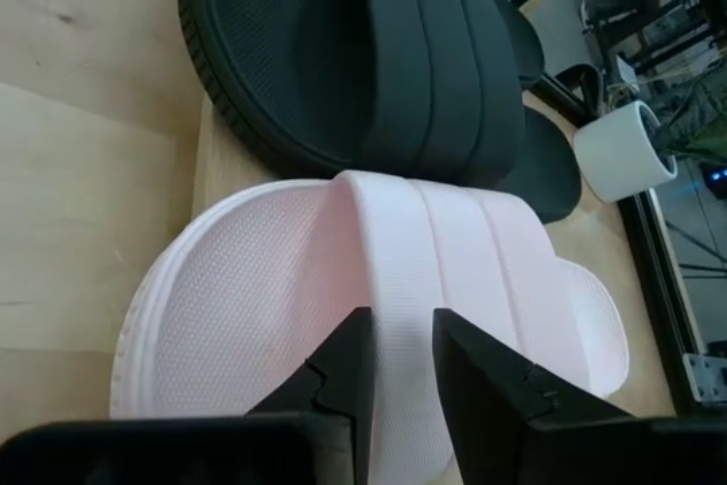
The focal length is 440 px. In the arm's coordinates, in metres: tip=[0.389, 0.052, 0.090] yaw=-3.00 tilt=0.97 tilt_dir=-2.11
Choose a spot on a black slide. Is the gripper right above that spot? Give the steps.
Black slide: pixel (358, 85)
Spot straight below the gripper: (396, 324)
Error right in the picture ≈ -0.004 m
Error up in the picture ≈ 0.080 m
Picture right, in the arm's axes = (cos(yaw), sin(yaw)) = (cos(-3.00), sin(-3.00)) = (-0.990, -0.141)
Picture up, in the arm's axes = (-sin(yaw), cos(yaw)) = (0.141, -0.990)
Move = error right * picture right + error up * picture up = -0.004 * (-0.990, -0.141) + 0.080 * (0.141, -0.990) = (0.015, -0.079) m
Goal = tip + move = (0.389, 0.052) + (0.015, -0.079) = (0.404, -0.027) m
Length of the move = sqrt(0.015^2 + (-0.079)^2) = 0.080 m
Lined up (within 0.02 m)? 0.080 >= 0.02, so no
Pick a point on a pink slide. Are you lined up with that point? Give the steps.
Pink slide: pixel (304, 249)
Spot straight below the gripper: (396, 324)
Error right in the picture ≈ -0.011 m
Error up in the picture ≈ 0.025 m
Picture right, in the arm's axes = (cos(yaw), sin(yaw)) = (cos(-3.00), sin(-3.00)) = (-0.990, -0.141)
Picture up, in the arm's axes = (-sin(yaw), cos(yaw)) = (0.141, -0.990)
Move = error right * picture right + error up * picture up = -0.011 * (-0.990, -0.141) + 0.025 * (0.141, -0.990) = (0.014, -0.023) m
Goal = tip + move = (0.389, 0.052) + (0.014, -0.023) = (0.403, 0.029) m
Length of the move = sqrt(0.014^2 + (-0.023)^2) = 0.027 m
Lined up (within 0.02 m)? 0.027 >= 0.02, so no
